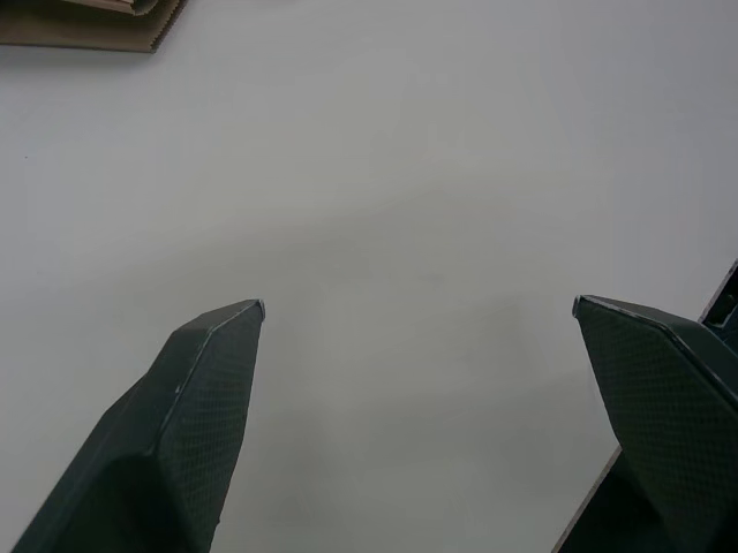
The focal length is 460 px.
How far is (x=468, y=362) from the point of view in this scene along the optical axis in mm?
114

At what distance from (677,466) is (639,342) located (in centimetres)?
1.9

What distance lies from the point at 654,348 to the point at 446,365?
0.052 m

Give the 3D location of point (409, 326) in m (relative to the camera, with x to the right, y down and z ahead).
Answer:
(0.011, 0.013, 0.124)

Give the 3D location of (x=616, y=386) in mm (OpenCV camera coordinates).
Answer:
(46, 20, 85)

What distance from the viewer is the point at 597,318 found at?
0.091 meters

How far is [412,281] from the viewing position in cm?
13.0

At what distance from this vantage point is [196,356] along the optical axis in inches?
2.62

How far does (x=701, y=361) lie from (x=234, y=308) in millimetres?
80

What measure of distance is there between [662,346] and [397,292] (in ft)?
0.232

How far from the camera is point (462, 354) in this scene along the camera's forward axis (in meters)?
0.116

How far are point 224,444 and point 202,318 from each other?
0.023 m

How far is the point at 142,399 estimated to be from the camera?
0.060 meters

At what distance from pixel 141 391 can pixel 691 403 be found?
3.04 inches

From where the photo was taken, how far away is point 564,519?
3.84 inches

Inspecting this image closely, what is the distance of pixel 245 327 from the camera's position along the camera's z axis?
86 mm

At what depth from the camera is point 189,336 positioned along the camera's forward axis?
0.235 ft

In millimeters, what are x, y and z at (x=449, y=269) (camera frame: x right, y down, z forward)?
(22, -3, 130)
